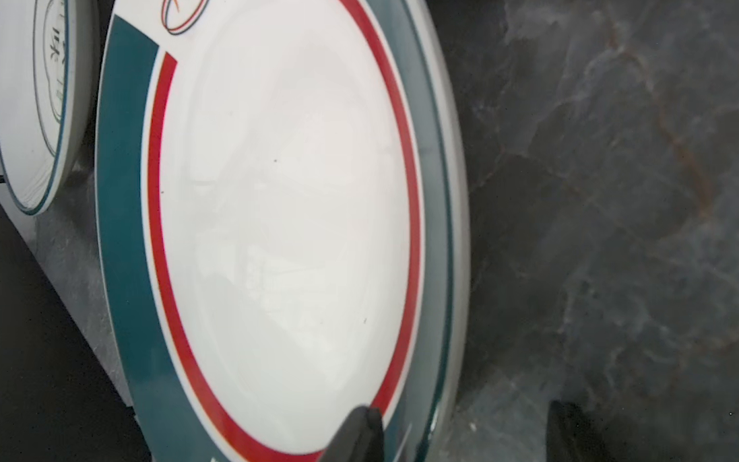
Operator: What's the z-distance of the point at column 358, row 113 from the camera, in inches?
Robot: about 4.8 inches
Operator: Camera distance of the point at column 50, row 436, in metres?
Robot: about 0.218 metres
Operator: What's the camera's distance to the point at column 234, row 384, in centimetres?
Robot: about 18.3 centimetres
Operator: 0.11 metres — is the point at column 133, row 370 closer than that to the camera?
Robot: nope
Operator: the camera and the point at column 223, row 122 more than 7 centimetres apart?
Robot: yep
